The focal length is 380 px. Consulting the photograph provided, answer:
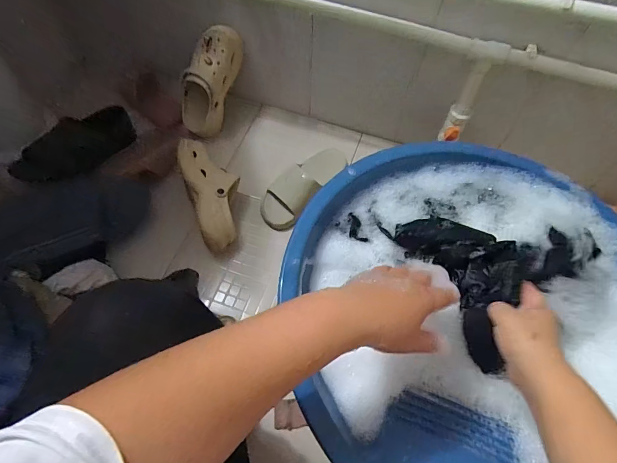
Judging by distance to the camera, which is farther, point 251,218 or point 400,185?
point 251,218

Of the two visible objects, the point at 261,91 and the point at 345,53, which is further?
the point at 261,91

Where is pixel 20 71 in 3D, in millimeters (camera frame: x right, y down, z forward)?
(-597, -332, 778)

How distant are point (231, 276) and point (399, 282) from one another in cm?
58.0

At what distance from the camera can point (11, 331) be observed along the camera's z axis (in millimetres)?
609

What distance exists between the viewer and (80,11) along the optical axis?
0.922m

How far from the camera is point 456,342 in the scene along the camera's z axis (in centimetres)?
44.4

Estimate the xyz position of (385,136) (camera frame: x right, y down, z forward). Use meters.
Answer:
(0.209, -0.258, 1.019)

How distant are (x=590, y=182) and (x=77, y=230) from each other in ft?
3.902

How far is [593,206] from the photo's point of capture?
1.714ft

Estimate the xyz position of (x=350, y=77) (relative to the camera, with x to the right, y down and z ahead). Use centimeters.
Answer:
(10.6, -38.6, 94.2)

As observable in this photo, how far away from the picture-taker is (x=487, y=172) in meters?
0.556

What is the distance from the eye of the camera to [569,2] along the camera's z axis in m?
0.582

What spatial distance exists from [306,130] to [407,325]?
0.841m

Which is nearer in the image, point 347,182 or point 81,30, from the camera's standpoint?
point 347,182

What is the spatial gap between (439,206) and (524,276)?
5.59 inches

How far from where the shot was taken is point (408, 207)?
21.10 inches

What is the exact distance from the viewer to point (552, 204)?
530 mm

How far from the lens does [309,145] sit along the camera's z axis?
1.053m

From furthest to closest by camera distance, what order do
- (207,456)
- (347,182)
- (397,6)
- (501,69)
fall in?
(397,6) > (501,69) > (347,182) > (207,456)

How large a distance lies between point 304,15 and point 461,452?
84.1 centimetres

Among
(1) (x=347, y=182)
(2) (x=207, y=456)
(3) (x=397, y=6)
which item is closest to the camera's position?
(2) (x=207, y=456)

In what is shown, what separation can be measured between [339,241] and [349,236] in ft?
0.052
